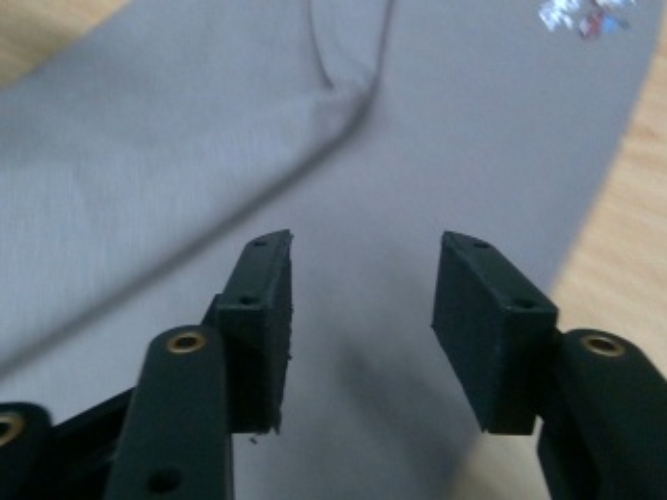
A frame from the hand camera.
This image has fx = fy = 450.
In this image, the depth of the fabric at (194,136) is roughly 19 cm.
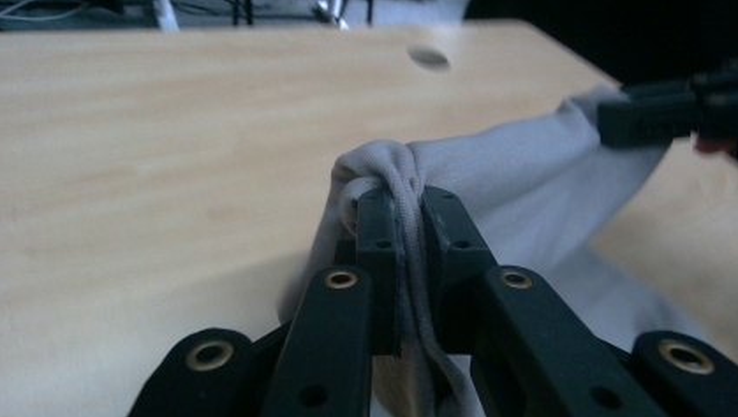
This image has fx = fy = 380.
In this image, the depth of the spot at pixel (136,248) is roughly 22 cm.
